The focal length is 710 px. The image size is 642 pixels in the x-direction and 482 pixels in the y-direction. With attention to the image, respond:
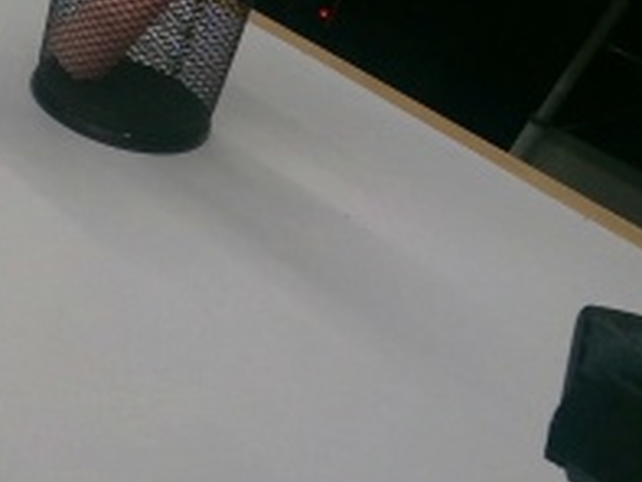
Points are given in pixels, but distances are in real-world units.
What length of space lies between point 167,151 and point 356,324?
0.11 m

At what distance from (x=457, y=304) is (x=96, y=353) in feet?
0.51

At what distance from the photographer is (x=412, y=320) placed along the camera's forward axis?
27.2 cm

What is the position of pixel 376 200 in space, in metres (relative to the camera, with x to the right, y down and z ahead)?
(0.024, -0.018, 0.343)

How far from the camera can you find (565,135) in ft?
5.63

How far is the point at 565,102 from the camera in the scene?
1.66m

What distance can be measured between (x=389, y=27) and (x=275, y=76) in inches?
62.54

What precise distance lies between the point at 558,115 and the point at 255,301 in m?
1.55

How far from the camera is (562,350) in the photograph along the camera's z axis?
0.985ft

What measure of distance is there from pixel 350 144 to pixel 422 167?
0.04 meters

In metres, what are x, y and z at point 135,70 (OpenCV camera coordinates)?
(-0.072, -0.067, 0.272)

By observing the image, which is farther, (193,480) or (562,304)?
(562,304)

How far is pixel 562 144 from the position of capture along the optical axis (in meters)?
1.72

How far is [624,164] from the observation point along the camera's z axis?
1715 millimetres

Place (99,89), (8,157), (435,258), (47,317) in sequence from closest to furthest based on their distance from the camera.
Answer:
(47,317)
(8,157)
(99,89)
(435,258)

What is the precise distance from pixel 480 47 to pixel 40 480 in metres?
1.69

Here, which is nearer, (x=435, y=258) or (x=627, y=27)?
(x=435, y=258)

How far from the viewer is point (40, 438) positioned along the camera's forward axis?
15.8 centimetres

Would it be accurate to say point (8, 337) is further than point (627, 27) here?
No

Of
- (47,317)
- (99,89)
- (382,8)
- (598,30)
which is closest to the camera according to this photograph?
(47,317)

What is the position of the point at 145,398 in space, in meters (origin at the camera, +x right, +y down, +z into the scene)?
(-0.047, 0.042, 0.184)

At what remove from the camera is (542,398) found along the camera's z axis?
10.47 inches

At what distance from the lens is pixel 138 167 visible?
27.9 cm
